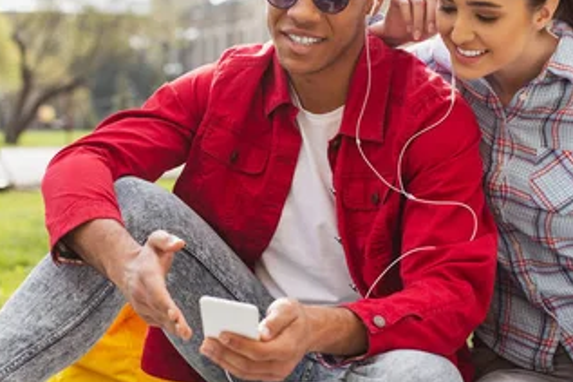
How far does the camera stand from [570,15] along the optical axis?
329 cm

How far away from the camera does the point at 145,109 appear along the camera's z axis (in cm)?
322

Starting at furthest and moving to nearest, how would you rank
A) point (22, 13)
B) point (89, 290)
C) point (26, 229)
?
point (22, 13) → point (26, 229) → point (89, 290)

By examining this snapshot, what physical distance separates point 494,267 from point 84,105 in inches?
2182

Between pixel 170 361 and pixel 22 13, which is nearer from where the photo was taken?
pixel 170 361

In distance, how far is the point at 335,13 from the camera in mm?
3041

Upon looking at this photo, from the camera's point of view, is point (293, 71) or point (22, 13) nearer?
point (293, 71)

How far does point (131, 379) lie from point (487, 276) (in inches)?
45.8

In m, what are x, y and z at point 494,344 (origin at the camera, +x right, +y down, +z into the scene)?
(0.53, 0.39, 3.37)

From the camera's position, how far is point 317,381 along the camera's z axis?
3.01 meters

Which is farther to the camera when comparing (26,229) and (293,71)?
(26,229)

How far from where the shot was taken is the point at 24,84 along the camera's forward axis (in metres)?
42.1

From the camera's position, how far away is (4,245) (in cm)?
900

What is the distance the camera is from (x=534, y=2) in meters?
3.09

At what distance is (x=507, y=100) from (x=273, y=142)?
1.90ft

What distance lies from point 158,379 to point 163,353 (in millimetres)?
385

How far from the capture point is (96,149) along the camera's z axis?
3.07 meters

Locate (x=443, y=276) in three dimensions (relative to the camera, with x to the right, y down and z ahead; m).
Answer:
(0.34, 0.19, 2.90)

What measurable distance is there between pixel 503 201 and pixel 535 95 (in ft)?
0.87

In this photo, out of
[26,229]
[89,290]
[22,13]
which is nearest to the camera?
[89,290]

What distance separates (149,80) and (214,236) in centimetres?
5325

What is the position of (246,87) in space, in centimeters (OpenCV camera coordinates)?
(-10, -25, 322)

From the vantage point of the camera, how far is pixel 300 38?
3063 millimetres
